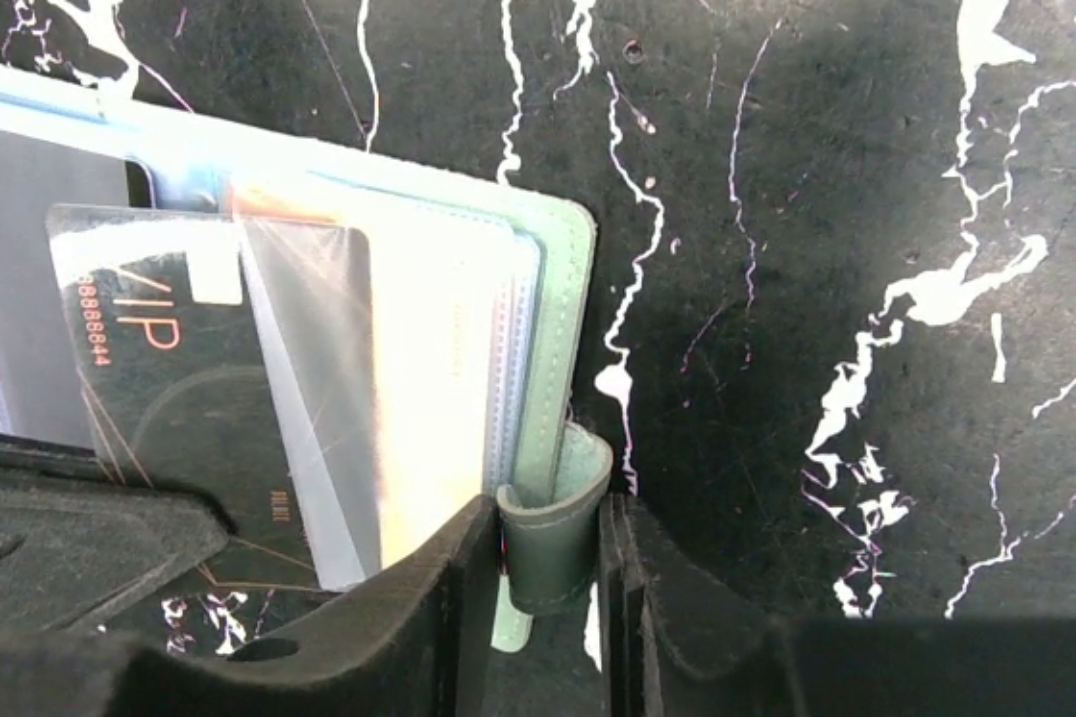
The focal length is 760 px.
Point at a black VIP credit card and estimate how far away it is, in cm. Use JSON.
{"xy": [171, 371], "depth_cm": 14.3}
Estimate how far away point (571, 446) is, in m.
0.15
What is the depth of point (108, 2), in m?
0.14
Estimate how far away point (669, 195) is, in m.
0.12
